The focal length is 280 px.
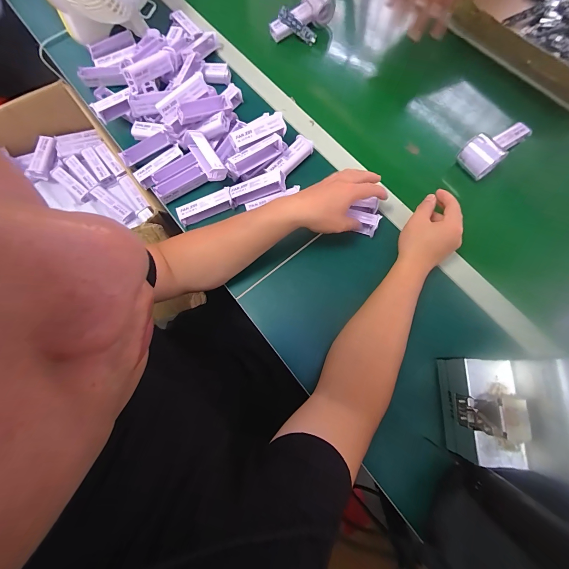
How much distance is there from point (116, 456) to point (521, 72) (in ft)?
3.034

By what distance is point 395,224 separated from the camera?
0.500 m

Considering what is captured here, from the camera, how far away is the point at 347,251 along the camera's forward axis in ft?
1.605

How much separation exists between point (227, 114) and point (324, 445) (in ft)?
1.857

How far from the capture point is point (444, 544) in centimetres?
32.2

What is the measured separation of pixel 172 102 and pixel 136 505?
58.8cm

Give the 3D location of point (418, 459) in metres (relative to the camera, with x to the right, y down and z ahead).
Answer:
(0.183, 0.239, 0.386)

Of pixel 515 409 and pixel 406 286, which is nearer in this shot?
pixel 515 409

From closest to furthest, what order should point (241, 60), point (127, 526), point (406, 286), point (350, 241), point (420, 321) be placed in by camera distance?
1. point (127, 526)
2. point (406, 286)
3. point (420, 321)
4. point (350, 241)
5. point (241, 60)

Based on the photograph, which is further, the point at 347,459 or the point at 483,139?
the point at 483,139

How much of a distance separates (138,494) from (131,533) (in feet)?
0.090

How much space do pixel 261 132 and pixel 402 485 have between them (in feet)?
1.919

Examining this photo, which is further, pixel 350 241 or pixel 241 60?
pixel 241 60

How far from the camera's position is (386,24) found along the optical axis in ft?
5.765

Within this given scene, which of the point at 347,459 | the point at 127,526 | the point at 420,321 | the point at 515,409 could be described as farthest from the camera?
the point at 420,321

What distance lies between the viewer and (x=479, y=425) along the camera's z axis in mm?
332

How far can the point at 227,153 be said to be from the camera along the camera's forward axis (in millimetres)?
517

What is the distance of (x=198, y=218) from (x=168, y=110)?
208 millimetres

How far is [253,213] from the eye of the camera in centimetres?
42.4

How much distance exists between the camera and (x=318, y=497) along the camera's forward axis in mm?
236

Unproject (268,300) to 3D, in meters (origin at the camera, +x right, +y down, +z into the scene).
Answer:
(-0.028, 0.028, 0.475)

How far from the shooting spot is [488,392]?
0.344 m

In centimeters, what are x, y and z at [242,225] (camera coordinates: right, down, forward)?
(-6.3, -8.9, 42.7)
